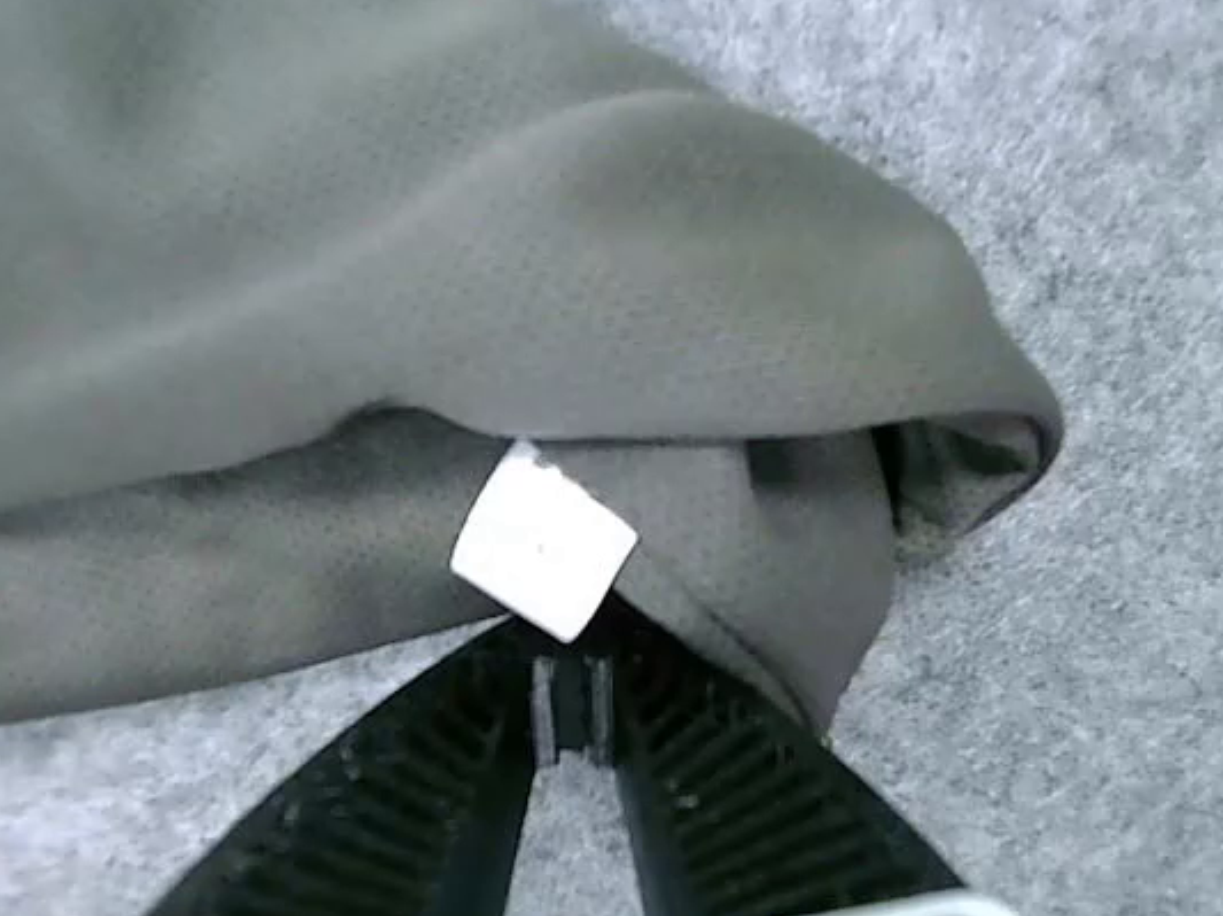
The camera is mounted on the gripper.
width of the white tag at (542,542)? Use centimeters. My estimate is 2.1 cm.
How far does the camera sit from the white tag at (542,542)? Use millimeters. About 137 mm.
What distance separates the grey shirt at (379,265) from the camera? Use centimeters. About 12.1 cm from the camera.
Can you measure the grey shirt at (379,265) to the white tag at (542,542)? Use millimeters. 41 mm
